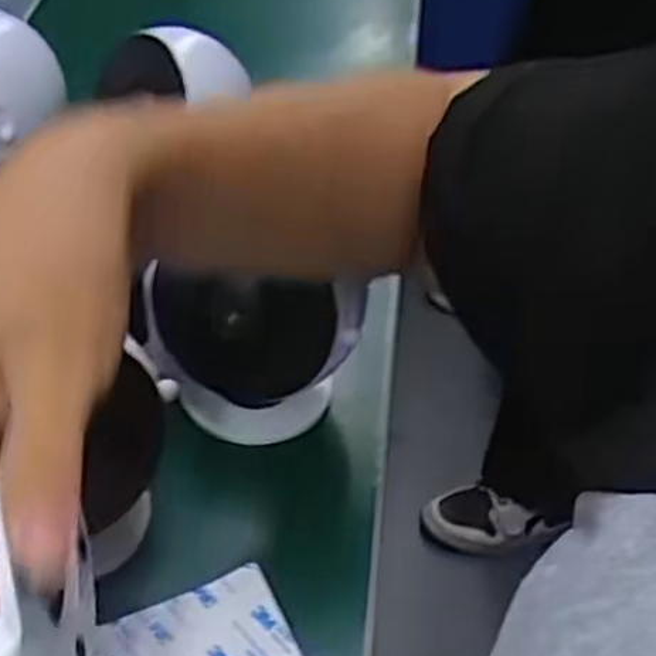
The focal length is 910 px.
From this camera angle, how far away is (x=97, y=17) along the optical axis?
113.6 cm

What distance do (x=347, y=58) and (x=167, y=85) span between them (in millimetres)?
439

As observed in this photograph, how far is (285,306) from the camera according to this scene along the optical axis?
1.398 ft

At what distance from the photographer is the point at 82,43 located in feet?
3.85

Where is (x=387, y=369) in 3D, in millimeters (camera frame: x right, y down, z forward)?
(35, 26, 571)

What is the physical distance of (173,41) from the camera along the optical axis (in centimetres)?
55.3

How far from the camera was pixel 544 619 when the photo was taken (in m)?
0.27

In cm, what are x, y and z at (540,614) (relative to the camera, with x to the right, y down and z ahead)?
(6.4, 8.6, 27.4)

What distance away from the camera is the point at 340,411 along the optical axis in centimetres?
58.5

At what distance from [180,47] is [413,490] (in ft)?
2.94

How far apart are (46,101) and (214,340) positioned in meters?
0.23

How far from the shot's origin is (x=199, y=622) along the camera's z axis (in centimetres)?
40.3

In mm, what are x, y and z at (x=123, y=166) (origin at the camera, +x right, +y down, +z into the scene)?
(-53, -41, 237)

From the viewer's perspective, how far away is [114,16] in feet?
3.67

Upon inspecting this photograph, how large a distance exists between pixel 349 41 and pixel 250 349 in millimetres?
576

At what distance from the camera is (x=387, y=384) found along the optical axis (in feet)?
1.91

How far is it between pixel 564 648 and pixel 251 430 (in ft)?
0.86

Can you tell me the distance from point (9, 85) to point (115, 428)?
0.771 ft
